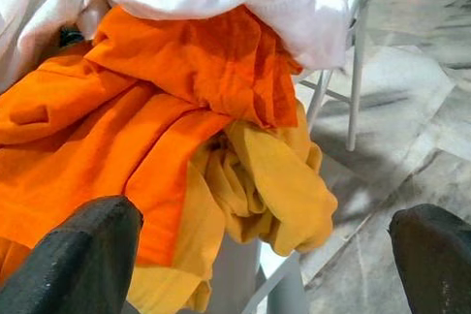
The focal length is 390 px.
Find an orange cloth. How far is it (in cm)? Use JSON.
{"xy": [112, 115], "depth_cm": 24.6}
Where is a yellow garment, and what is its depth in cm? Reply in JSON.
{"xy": [255, 183], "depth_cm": 25.9}
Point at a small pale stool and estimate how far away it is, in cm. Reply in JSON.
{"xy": [250, 272], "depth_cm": 50.1}
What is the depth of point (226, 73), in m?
0.24
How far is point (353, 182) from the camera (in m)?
1.08
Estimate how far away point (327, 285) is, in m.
0.89
